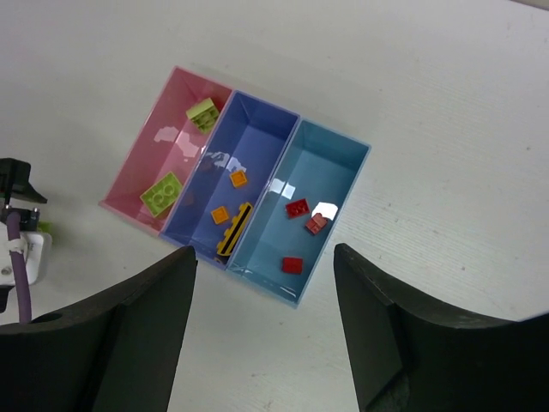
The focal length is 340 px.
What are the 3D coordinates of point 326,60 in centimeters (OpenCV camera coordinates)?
(6.2, -18.2, 41.5)

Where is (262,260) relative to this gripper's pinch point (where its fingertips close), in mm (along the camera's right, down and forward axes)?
(-10, 39, 229)

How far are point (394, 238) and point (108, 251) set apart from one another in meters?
0.33

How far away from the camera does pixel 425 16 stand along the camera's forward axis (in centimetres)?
40.9

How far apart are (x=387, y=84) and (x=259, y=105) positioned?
0.16m

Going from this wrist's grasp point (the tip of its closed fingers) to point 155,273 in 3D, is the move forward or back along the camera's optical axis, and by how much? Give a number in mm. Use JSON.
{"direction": "back", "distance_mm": 41}

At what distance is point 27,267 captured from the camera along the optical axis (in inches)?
10.06

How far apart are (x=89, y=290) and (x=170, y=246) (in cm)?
11.1

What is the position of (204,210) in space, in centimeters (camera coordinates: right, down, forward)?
(-8.4, 0.3, 39.7)

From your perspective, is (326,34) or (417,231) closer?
(417,231)

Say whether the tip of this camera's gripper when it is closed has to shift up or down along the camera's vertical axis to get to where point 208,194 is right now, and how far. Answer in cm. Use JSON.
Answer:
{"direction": "up", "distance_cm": 3.5}

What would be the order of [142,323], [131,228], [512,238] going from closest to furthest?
[142,323]
[512,238]
[131,228]

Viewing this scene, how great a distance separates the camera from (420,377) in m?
0.06

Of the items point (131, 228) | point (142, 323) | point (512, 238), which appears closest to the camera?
point (142, 323)

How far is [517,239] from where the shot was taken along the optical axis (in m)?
0.36

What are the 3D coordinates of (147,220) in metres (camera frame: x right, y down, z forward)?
(-0.146, 0.013, 0.385)

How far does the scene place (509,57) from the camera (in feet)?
1.28

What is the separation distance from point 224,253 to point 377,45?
30.8cm

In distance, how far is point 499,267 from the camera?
0.35 m

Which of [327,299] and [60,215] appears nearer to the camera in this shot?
[327,299]

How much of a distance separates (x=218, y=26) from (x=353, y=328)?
44.2 centimetres

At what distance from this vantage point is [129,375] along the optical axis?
0.08 meters

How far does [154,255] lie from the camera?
1.309 ft

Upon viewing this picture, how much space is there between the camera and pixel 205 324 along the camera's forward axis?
0.38 meters

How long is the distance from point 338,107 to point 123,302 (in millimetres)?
366

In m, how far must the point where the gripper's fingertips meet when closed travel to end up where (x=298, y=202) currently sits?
0.23

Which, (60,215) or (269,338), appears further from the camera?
(60,215)
